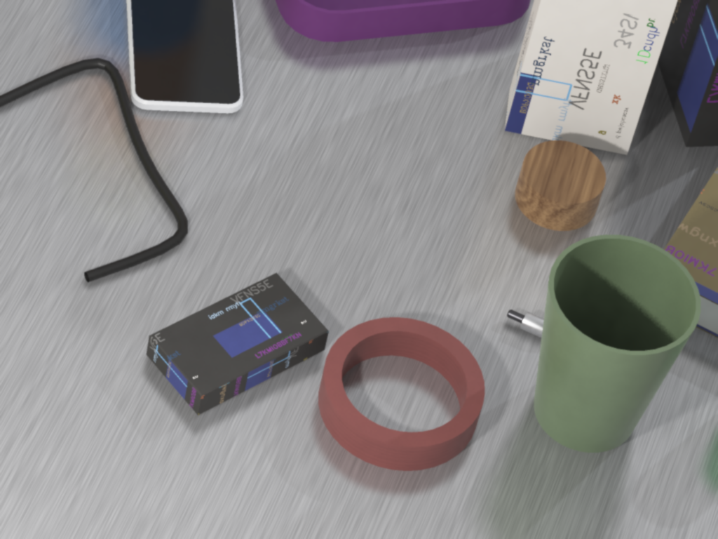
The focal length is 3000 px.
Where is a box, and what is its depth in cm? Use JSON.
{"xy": [237, 343], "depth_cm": 179.5}
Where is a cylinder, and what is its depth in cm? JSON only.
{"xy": [560, 185], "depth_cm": 190.9}
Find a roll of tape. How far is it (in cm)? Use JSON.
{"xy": [386, 440], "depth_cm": 176.1}
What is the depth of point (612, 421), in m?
1.778
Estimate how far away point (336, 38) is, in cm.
199.6
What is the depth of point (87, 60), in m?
1.944
